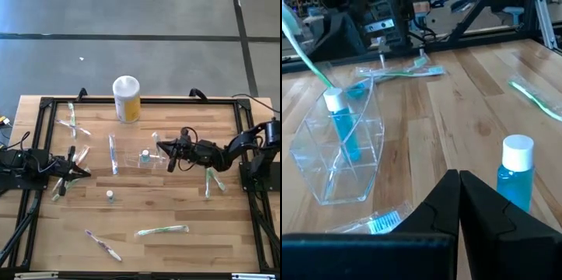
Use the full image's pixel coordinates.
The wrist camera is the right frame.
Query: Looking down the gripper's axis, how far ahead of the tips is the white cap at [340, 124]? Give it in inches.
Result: 8.2 in
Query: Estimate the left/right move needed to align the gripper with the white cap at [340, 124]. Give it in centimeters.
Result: left 13.0 cm
